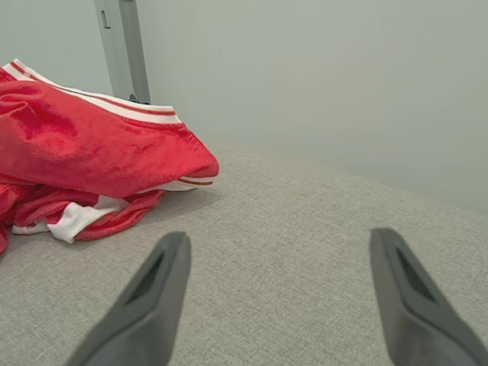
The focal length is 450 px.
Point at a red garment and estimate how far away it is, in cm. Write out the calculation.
Pixel: (63, 160)
Endpoints: (55, 85), (87, 238)
Apparent size = sqrt((87 - 55)**2 + (238 - 85)**2) = 156 px
Physical size ~ 12.5 cm
Distance = focal length * physical size / apparent size = 450 * 12.5 / 156 = 36.1 cm
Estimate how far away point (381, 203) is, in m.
0.405
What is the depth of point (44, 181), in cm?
34.3
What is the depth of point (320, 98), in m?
0.801
